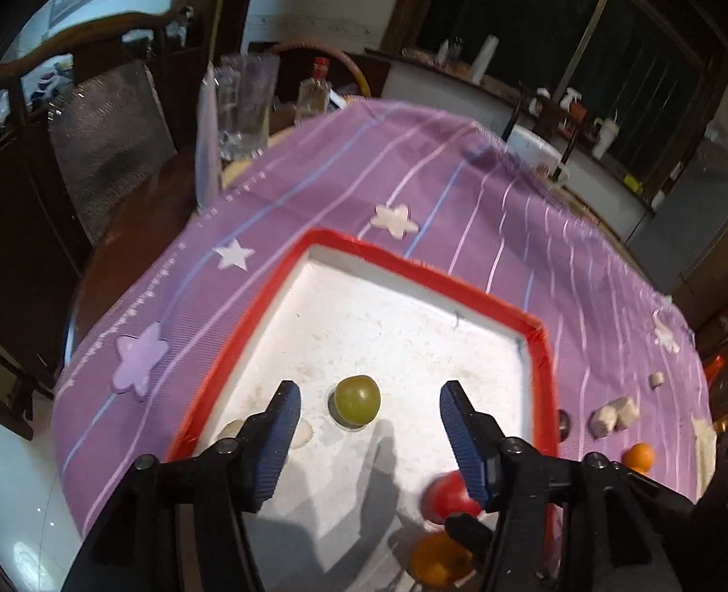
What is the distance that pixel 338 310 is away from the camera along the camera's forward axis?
0.673ft

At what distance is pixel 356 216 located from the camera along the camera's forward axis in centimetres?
28.0

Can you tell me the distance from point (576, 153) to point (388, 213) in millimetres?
1585

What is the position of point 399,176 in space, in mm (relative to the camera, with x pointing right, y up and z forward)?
(40, 135, 316)

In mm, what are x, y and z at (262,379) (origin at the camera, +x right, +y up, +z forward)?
(-59, -48, 162)

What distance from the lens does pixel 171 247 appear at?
22.3 centimetres

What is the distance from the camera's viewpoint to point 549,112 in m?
1.039

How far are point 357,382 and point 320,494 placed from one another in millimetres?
64

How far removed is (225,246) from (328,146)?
180mm

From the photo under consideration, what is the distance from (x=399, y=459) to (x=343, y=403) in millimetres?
47

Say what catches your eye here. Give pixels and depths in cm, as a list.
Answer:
- green fruit [356, 400]: 14.9 cm
- red fruit [450, 497]: 11.9 cm
- bottle [314, 96]: 43.5 cm

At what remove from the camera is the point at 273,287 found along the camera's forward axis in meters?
0.178

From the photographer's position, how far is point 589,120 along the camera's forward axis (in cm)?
106.6

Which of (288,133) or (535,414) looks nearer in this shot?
(535,414)

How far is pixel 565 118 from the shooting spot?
105.1 centimetres

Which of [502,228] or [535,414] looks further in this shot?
[502,228]

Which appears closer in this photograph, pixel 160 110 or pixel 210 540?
pixel 210 540

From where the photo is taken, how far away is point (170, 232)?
0.253 m
